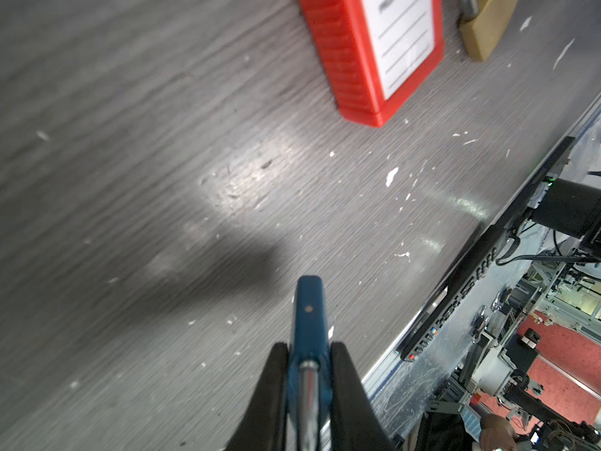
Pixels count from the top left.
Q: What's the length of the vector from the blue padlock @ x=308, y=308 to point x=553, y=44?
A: 28.3 cm.
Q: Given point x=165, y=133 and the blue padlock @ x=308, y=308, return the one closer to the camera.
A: Point x=165, y=133.
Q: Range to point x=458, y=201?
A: 21.3 cm.
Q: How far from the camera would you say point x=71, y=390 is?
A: 8.4 cm.
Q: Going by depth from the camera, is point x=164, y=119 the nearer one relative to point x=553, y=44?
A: Yes.
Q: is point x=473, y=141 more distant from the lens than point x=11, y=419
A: Yes.
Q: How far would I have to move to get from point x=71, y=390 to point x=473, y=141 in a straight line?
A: 24.6 cm.
